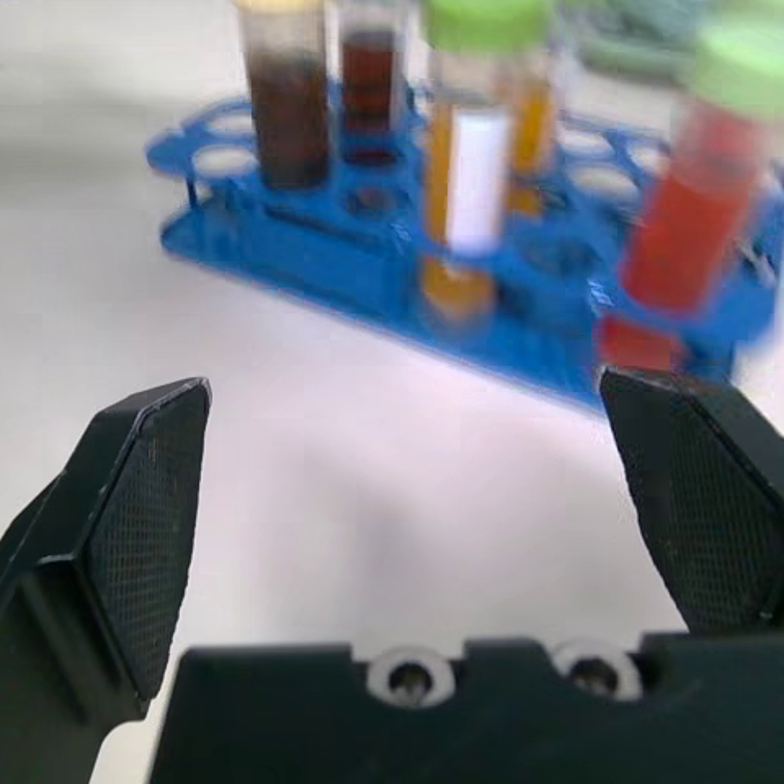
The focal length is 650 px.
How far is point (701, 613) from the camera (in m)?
0.077
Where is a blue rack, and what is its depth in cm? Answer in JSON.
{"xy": [343, 244], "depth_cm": 24.0}
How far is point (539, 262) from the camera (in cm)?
22.3
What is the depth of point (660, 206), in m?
0.176
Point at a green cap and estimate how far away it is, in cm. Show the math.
Pixel: (459, 25)
Edges: (427, 26), (547, 26)
Apparent span = 547 - 427 = 120 px
Real span ≈ 3.3 cm
Distance = focal length × real span / apparent span = 650 × 3.3 / 120 = 17.9 cm
